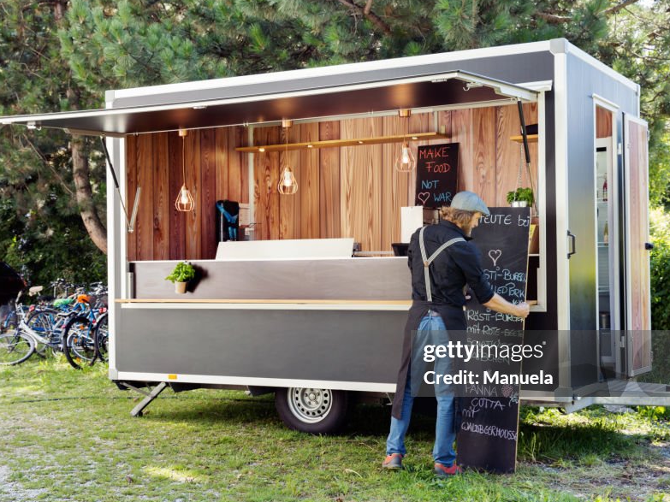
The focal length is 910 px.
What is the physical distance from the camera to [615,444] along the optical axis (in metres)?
6.47

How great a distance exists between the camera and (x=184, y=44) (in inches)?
388

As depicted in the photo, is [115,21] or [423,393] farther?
[115,21]

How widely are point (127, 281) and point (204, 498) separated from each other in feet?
8.56

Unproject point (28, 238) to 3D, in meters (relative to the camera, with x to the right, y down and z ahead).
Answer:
(-5.90, -0.25, 17.49)

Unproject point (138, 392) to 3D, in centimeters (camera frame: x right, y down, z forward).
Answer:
(-184, 133, 848)

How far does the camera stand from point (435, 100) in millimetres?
6562

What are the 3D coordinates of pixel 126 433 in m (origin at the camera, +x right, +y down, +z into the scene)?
(-1.59, 1.39, 6.89)

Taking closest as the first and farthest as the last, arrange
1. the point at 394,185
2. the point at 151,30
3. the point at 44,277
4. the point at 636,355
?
the point at 636,355, the point at 394,185, the point at 151,30, the point at 44,277

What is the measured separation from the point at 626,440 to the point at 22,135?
32.4ft

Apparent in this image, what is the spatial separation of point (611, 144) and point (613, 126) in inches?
5.4

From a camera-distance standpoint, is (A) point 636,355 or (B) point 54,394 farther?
(B) point 54,394

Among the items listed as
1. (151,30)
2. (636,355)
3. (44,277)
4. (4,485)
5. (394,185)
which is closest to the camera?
(4,485)

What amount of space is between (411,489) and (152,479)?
1572 mm

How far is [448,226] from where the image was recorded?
546 centimetres

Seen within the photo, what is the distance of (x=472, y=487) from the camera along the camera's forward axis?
5128 millimetres

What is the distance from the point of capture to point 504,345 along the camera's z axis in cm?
562

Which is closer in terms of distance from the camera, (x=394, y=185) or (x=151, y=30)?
(x=394, y=185)

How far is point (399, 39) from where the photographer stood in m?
9.88

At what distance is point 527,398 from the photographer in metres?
5.82

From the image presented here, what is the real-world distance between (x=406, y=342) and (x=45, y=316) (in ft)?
22.9

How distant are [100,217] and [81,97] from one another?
2.21 meters

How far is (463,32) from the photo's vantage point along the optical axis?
8454 mm
